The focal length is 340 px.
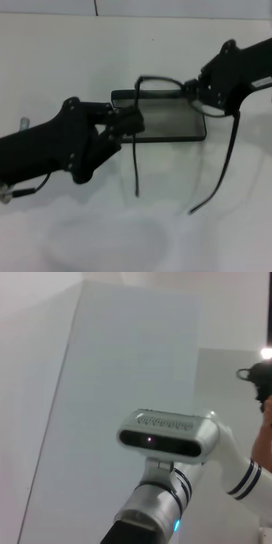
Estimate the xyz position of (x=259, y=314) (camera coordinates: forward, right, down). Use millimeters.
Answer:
(2166, 766, -582)

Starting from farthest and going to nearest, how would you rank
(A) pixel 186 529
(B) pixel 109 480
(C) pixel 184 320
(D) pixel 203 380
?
(D) pixel 203 380 > (A) pixel 186 529 > (C) pixel 184 320 > (B) pixel 109 480

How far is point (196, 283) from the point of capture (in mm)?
2303

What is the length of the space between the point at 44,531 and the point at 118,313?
0.67 meters

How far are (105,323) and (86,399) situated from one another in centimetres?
25.5

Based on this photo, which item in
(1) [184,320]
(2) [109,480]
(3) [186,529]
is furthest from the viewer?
(3) [186,529]

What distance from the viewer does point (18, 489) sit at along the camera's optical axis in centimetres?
85.1

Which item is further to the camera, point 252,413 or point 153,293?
point 252,413

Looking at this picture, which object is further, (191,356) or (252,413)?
(252,413)

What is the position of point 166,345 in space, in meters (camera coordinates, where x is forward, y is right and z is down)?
(1.030, 0.092, -0.187)

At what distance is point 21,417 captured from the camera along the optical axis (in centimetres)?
83.9

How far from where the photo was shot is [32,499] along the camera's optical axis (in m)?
0.90

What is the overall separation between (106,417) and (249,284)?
1729mm

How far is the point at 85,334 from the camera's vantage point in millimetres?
1064

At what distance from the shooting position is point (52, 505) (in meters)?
0.90

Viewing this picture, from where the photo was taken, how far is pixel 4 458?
2.567ft

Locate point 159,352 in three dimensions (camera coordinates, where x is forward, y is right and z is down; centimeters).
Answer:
(102.4, 7.1, -16.6)

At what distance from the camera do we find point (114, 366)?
101.8cm

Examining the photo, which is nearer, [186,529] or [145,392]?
[145,392]

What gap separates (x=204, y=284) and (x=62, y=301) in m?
1.54

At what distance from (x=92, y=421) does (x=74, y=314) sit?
362mm

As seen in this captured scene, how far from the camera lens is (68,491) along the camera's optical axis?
904 millimetres

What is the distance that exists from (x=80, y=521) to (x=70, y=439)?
0.22m
